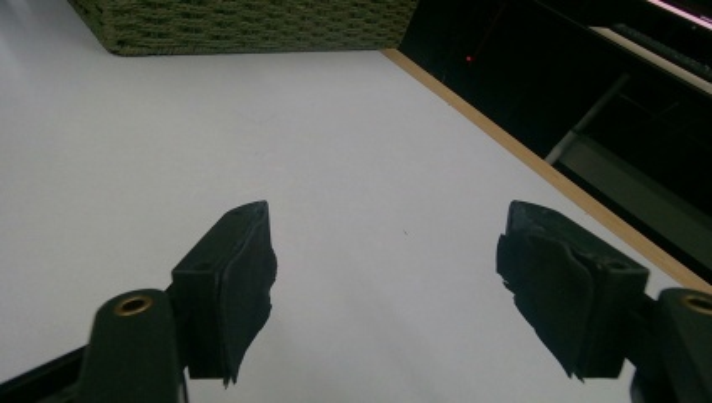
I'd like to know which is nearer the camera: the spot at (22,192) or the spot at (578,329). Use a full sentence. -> Between the spot at (22,192) and the spot at (578,329), the one closer to the camera is the spot at (578,329).
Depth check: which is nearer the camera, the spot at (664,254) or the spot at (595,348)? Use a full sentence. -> Between the spot at (664,254) and the spot at (595,348), the one more in the foreground is the spot at (595,348).
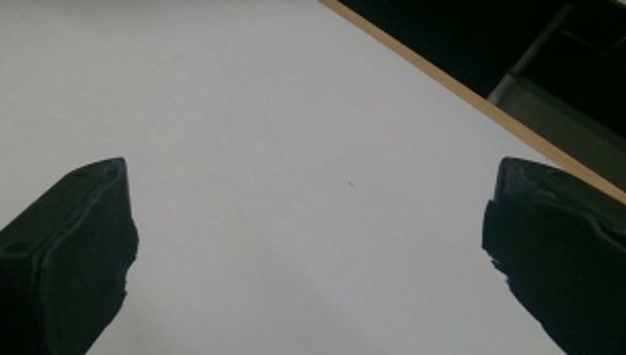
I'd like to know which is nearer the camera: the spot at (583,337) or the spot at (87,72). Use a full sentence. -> Between the spot at (583,337) and the spot at (87,72), the one closer to the camera is the spot at (583,337).
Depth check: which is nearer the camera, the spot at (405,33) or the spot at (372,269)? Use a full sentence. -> Between the spot at (405,33) and the spot at (372,269), the one more in the foreground is the spot at (372,269).
